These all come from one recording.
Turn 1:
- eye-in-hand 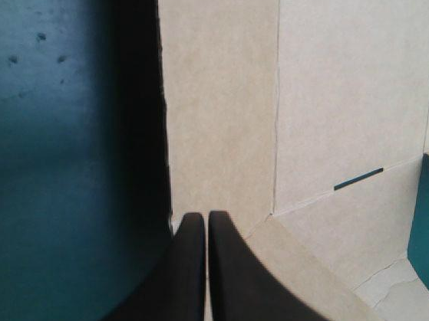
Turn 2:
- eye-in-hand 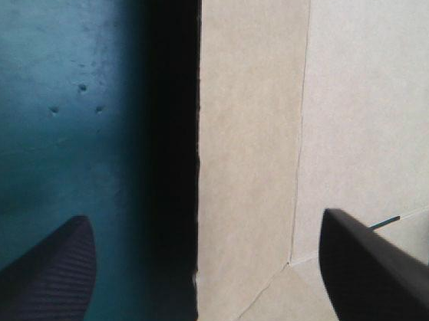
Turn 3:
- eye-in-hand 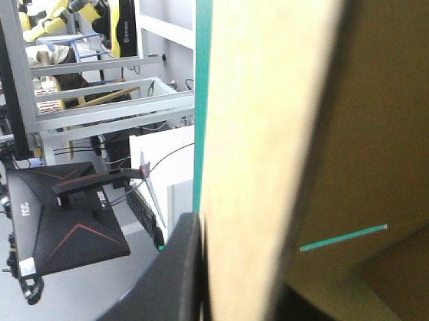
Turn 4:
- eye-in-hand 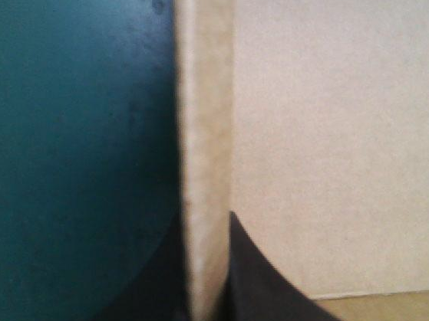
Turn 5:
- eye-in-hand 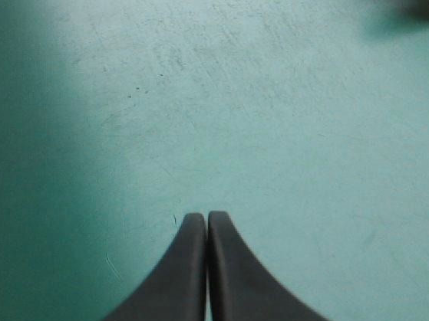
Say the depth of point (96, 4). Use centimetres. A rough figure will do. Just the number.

43

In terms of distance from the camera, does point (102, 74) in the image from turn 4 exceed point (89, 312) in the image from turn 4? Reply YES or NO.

NO

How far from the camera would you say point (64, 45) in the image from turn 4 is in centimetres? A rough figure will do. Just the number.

15

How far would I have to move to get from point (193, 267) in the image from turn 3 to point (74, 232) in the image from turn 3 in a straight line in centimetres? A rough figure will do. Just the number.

177

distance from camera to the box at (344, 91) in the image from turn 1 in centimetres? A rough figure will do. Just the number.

26

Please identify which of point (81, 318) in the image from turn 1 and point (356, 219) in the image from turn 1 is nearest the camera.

point (81, 318) in the image from turn 1

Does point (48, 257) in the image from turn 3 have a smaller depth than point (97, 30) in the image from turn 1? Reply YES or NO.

NO

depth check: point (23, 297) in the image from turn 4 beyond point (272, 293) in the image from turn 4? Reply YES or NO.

YES

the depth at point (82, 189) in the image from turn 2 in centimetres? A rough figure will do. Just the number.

16

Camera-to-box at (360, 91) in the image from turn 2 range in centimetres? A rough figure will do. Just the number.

24

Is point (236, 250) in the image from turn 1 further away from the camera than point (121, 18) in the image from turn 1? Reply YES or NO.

NO

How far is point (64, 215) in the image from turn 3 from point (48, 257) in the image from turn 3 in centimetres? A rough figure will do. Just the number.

29

